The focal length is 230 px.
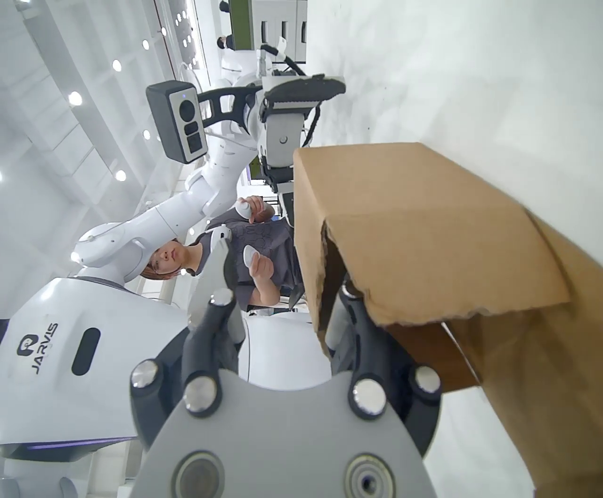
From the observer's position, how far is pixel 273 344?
444 millimetres

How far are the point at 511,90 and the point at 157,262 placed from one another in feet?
3.128

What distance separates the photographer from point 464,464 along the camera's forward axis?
106 mm

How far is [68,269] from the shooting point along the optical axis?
12.265 ft

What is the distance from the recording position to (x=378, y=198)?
0.080 metres

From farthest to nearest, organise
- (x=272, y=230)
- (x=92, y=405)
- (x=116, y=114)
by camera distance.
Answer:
(x=116, y=114) > (x=272, y=230) > (x=92, y=405)

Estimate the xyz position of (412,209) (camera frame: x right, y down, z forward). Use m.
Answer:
(0.041, -0.010, 0.075)

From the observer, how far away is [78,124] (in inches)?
150.29

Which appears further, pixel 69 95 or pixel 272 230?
pixel 69 95

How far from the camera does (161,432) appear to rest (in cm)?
5.0

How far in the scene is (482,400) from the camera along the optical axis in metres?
0.097

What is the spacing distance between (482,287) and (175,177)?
22.837ft

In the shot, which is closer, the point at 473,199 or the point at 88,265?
the point at 473,199

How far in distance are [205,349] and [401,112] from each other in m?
0.176

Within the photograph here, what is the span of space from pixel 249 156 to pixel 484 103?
383mm

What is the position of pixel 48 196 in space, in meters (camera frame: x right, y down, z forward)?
(-4.216, -0.712, 3.585)

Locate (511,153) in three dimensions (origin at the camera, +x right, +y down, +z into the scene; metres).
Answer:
(0.082, -0.032, 0.077)

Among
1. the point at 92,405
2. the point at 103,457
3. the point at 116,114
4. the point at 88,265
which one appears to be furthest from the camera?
the point at 116,114

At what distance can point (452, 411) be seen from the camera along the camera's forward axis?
11.9 centimetres

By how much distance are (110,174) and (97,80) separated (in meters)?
1.769

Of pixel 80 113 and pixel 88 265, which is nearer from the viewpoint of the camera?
pixel 88 265

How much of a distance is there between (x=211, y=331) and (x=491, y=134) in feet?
0.426

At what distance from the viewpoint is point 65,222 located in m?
3.822
